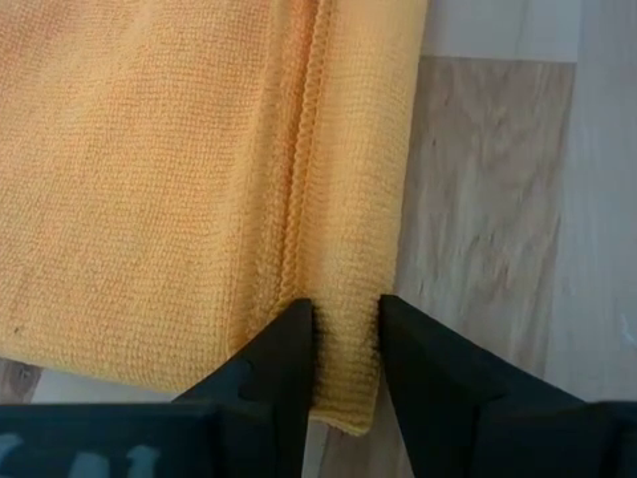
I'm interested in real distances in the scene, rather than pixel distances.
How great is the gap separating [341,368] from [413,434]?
0.074 feet

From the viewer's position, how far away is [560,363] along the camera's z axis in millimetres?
102

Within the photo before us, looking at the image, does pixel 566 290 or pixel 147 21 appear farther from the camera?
pixel 147 21

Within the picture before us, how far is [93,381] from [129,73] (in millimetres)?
92

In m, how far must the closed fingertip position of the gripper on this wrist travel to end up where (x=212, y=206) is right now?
0.05

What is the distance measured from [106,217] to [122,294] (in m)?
0.02

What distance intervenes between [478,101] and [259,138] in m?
0.06

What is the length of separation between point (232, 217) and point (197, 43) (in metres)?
0.06

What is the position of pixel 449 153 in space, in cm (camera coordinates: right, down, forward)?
(3.6, -2.4, 12.0)

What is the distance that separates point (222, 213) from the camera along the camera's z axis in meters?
0.12

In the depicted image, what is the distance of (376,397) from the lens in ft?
0.35

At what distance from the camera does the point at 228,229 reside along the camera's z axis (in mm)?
113

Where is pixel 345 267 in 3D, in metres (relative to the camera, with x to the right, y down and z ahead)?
(0.006, 0.007, 0.105)

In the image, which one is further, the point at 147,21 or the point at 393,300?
the point at 147,21

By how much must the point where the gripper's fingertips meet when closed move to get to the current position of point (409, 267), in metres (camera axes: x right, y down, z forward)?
(0.017, -0.013, 0.005)

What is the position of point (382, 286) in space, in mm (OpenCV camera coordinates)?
(16, 12, 105)

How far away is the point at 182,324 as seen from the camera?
107 mm

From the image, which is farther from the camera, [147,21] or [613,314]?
[147,21]

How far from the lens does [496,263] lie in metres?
0.11

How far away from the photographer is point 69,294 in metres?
0.12

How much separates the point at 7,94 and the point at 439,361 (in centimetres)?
15.5

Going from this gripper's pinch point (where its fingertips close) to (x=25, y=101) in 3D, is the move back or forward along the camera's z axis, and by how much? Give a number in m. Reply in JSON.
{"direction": "forward", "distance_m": 0.027}

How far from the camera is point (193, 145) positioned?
12.2cm

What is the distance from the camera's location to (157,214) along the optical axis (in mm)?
119

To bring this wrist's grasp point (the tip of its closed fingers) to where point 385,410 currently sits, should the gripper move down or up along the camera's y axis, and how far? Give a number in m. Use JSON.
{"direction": "down", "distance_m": 0.022}
